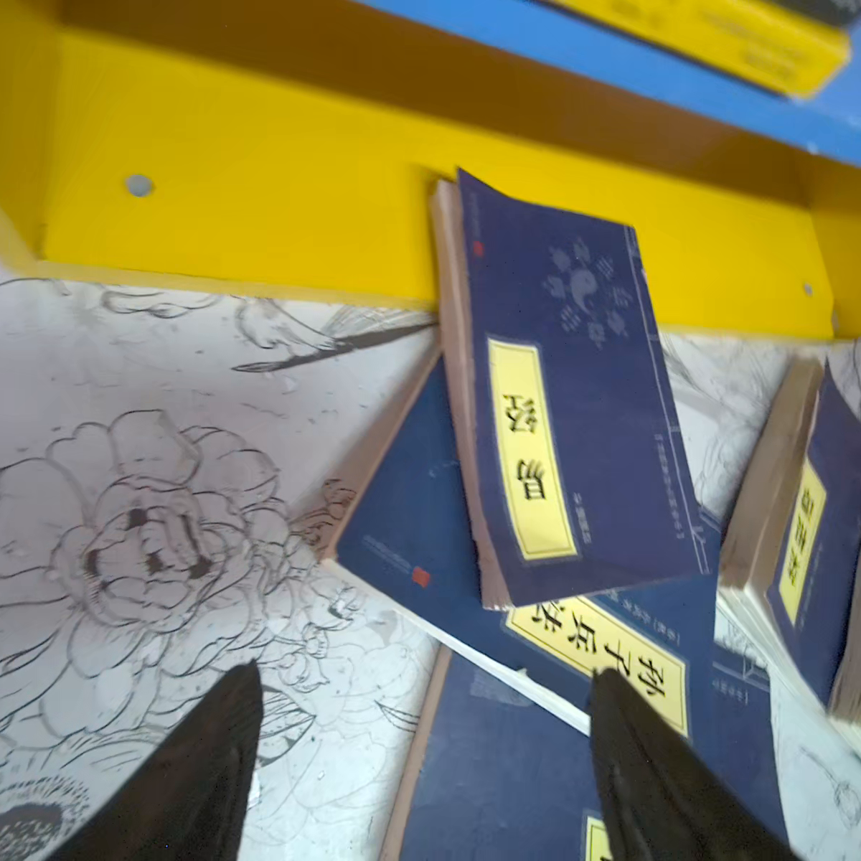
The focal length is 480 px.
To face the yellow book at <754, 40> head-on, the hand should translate 3.0 inches to the right and 4.4 inches up.
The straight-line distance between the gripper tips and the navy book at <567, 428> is 6.1 inches.
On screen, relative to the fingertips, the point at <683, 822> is lower.
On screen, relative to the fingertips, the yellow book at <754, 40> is higher.
